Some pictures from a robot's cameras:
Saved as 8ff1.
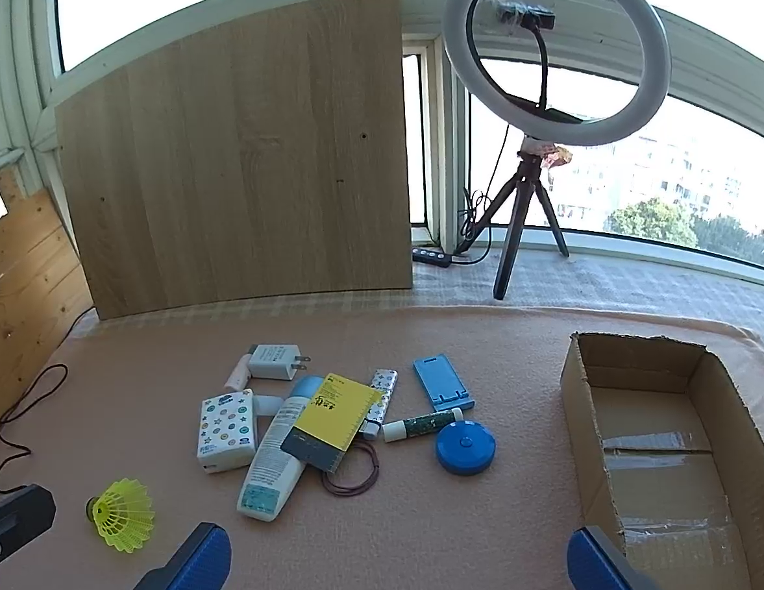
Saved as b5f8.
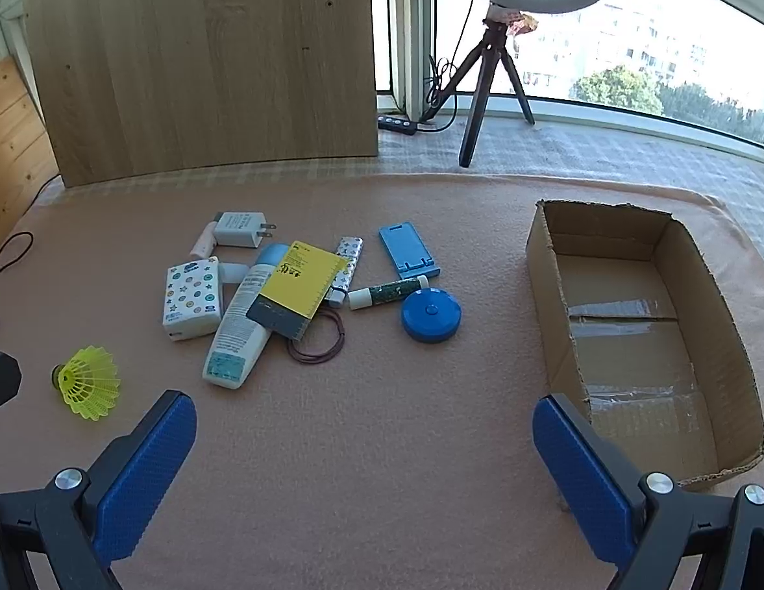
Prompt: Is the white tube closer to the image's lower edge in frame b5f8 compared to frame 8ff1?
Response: no

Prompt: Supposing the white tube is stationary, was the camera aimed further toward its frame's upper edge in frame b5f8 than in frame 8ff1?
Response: no

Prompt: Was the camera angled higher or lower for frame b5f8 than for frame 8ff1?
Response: lower

